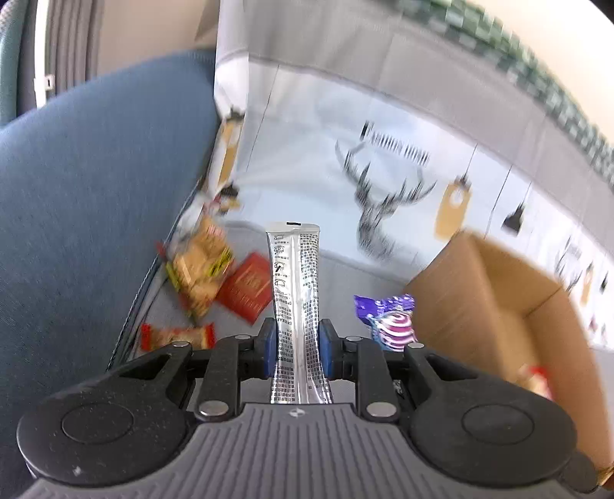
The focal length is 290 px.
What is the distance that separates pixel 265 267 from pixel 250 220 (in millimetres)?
89

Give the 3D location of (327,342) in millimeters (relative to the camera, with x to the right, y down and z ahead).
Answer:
(11, 34, 109)

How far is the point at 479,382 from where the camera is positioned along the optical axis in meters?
0.064

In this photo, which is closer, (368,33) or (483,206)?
(368,33)

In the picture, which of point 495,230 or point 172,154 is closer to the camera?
point 172,154

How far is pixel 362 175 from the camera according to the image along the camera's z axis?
0.448 meters

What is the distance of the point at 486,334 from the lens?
0.680 ft

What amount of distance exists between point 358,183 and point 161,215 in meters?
0.322

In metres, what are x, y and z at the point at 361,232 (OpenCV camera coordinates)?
(0.100, -0.040, 0.448)

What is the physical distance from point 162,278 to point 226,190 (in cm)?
19.5

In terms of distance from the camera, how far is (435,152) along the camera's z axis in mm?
444

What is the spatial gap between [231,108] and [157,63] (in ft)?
0.455

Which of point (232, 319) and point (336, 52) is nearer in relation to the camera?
point (232, 319)

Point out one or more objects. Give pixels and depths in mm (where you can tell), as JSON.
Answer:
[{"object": "long silver sachet", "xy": [294, 292], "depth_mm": 149}, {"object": "small red-ended snack bar", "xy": [177, 336]}, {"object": "flat red packet", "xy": [248, 288], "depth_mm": 296}]

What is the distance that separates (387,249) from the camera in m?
0.442

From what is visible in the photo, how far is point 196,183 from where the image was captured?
0.329 m

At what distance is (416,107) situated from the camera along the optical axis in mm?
412

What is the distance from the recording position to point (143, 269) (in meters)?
0.224
